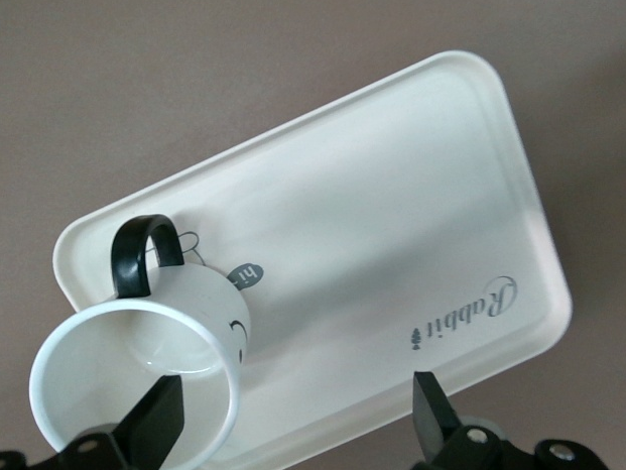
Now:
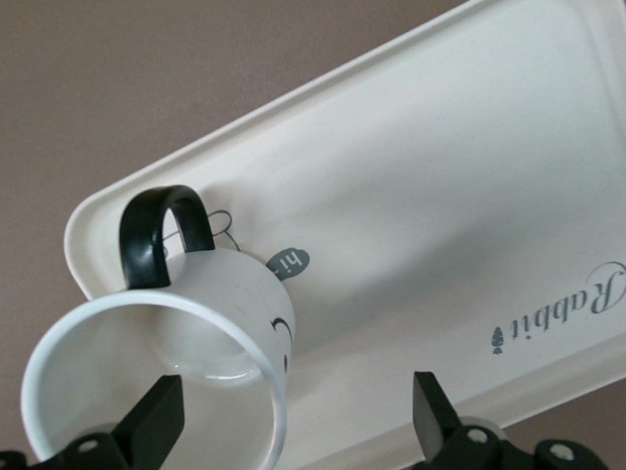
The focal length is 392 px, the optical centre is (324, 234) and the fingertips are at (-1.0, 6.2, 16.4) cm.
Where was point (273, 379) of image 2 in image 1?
[231, 371]
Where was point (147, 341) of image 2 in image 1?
[124, 341]
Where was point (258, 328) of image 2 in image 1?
[220, 329]
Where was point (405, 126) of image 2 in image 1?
[341, 168]
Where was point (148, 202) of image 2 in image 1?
[135, 229]
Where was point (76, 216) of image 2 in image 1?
[64, 236]
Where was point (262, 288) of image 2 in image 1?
[223, 297]
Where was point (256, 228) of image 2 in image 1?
[219, 247]
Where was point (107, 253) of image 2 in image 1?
[89, 267]
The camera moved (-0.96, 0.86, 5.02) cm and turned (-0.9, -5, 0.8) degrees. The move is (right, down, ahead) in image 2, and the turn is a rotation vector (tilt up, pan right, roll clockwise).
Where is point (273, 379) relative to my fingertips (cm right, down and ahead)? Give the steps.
In image 1: (231, 371)
Lens distortion: small, but the point shifts too little to triangulate reliably
Depth ≈ 13.9 cm
Right of the camera = (x - centre x) · depth / focal length = (273 - 324) · 13.9 / 392 = -1.8 cm
Down from the camera = (y - centre y) · depth / focal length = (379 - 234) · 13.9 / 392 = 5.1 cm
Offset = (right, down, depth) - fingertips = (-1.8, 5.1, 13.9) - (-1.0, 6.2, 16.4) = (-0.8, -1.1, -2.5) cm
Is that point where the fingertips would close? maybe
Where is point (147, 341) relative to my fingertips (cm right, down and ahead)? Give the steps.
In image 1: (124, 341)
Lens distortion: small
Corrected for the turn = (124, 341) rotated by (0.9, 5, -0.8) degrees = (167, 333)
Parallax in x = 167 - 147 = 20 px
Pixels from centre = 167 - 324 = -157 px
Depth = (focal length · move right - pixels from centre · move ahead) / parallax = (392 · (-0.96) - (-157) · 5.02) / 20 = (-376.32 - (-788.14)) / 20 = 411.82 / 20 = 20.6 cm
Right of the camera = (x - centre x) · depth / focal length = (147 - 324) · 20.6 / 392 = -9.3 cm
Down from the camera = (y - centre y) · depth / focal length = (341 - 234) · 20.6 / 392 = 5.6 cm
Offset = (right, down, depth) - fingertips = (-9.3, 5.6, 20.6) - (-1.0, 6.2, 16.4) = (-8.3, -0.6, 4.2) cm
Is that point where the fingertips would close? no
